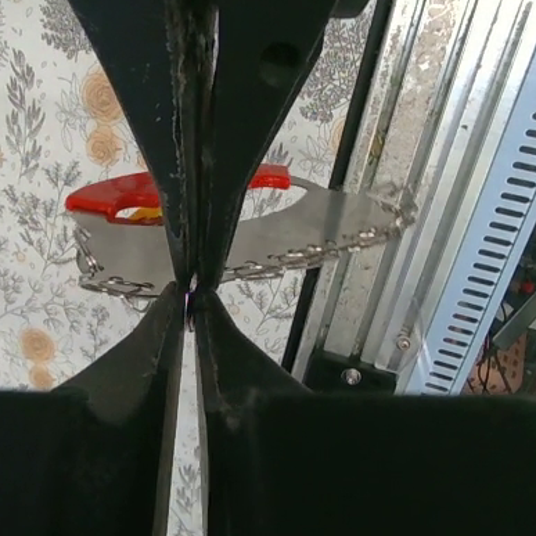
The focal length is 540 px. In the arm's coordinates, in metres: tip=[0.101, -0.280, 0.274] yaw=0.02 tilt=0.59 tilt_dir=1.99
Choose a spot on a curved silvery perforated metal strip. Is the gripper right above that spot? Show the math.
Curved silvery perforated metal strip: pixel (122, 258)
Spot straight below the gripper: (278, 132)
Offset right in the image ~ -0.023 m
Offset up in the image ~ 0.001 m
Image right, in the arm's axes = (cos(yaw), sin(yaw)) = (cos(0.02), sin(0.02)) = (1.000, 0.020)
Image up, in the arm's axes = (-sin(yaw), cos(yaw)) = (-0.020, 1.000)
Move = offset right * image right + offset up * image up = -0.023 * (1.000, 0.020) + 0.001 * (-0.020, 1.000) = (-0.023, 0.001) m
Goal = tip + move = (0.101, -0.280) + (-0.023, 0.001) = (0.078, -0.279) m
Distance to move = sqrt((-0.023)**2 + 0.001**2) = 0.023 m
Lined up (within 0.02 m)? 0.023 >= 0.02, so no
